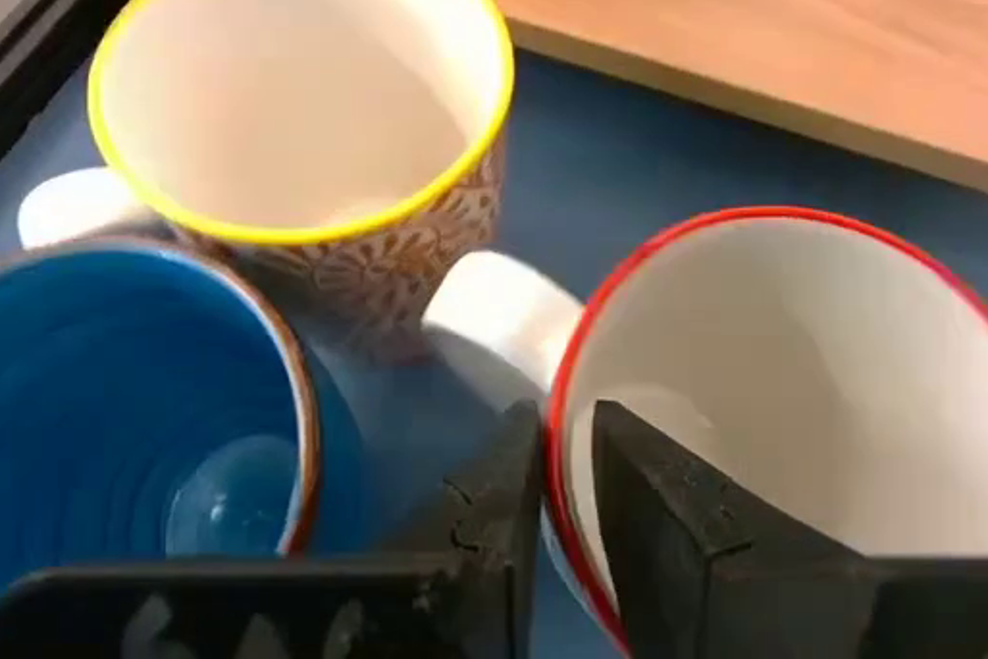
- lateral and vertical gripper move to the blue mug at <81, 428> (cm): left: 10.6, down: 1.5
- the blue mug at <81, 428> forward offset from fingertips along the gripper's axis (cm): 2.4
